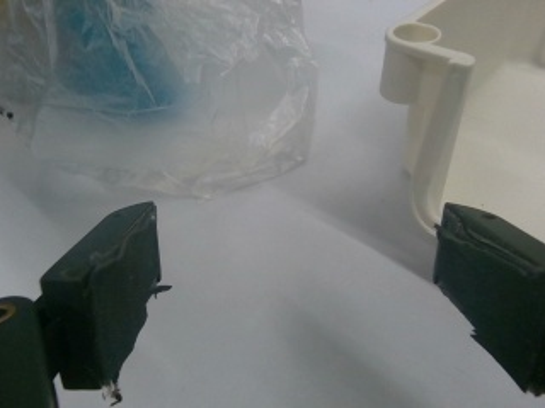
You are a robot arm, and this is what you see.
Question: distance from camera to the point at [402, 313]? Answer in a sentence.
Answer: The point at [402, 313] appears at a camera distance of 0.15 m.

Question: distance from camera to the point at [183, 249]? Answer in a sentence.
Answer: The point at [183, 249] appears at a camera distance of 0.18 m.

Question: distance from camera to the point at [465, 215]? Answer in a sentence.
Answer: The point at [465, 215] appears at a camera distance of 0.08 m.

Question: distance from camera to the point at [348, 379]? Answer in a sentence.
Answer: The point at [348, 379] appears at a camera distance of 0.14 m.

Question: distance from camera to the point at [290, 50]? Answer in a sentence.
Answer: The point at [290, 50] appears at a camera distance of 0.20 m.

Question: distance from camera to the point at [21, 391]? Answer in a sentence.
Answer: The point at [21, 391] appears at a camera distance of 0.05 m.

